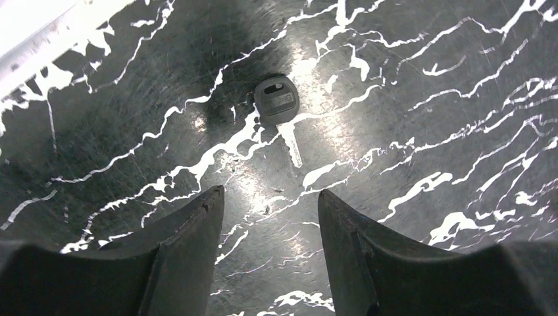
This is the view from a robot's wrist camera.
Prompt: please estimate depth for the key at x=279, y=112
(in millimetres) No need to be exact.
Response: 176 mm

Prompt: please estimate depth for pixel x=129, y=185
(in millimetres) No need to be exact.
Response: 194 mm

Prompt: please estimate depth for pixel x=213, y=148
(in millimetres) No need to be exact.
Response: 188 mm

